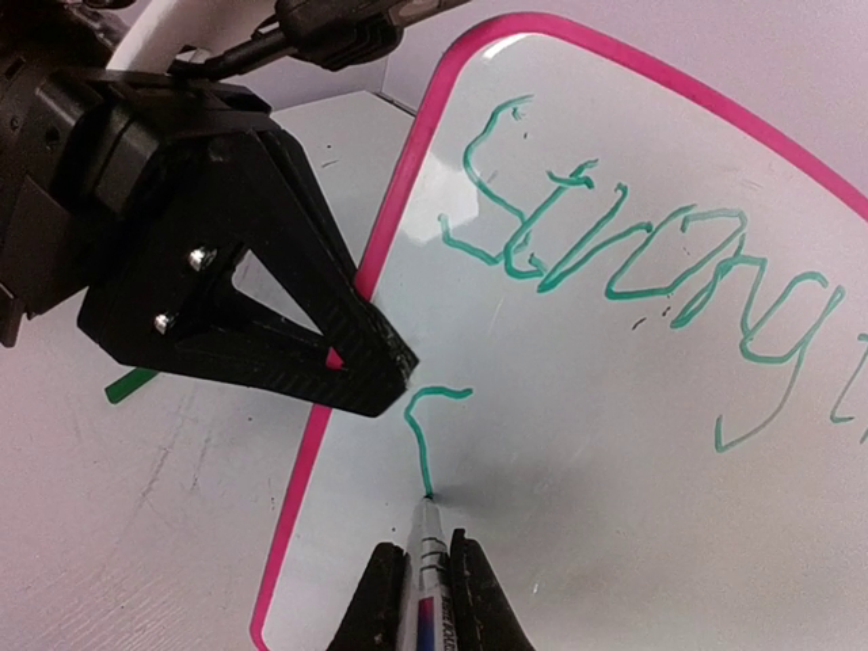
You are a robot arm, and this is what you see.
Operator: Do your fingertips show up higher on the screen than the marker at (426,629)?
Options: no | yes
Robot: yes
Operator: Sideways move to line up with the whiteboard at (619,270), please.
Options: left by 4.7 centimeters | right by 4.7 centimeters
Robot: right by 4.7 centimeters
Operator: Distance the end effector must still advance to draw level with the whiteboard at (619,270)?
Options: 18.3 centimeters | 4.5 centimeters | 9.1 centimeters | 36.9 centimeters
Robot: 4.5 centimeters
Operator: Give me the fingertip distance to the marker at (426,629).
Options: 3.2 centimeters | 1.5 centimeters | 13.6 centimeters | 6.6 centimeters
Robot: 3.2 centimeters
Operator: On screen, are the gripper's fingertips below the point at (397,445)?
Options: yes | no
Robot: yes
